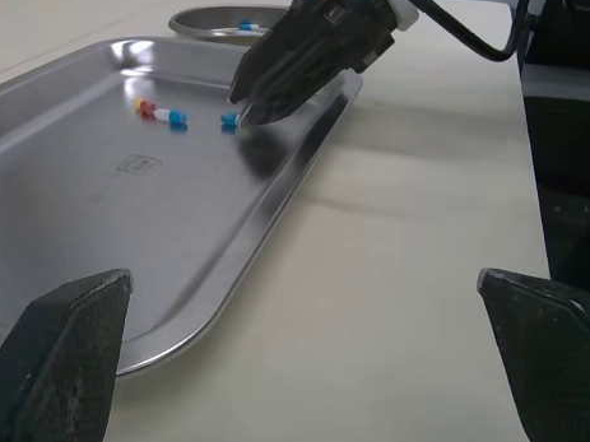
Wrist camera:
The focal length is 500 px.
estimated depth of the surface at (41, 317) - 7 cm
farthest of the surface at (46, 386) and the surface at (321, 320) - the surface at (321, 320)
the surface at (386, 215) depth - 25 cm
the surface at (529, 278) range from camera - 9 cm
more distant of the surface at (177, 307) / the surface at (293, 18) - the surface at (293, 18)
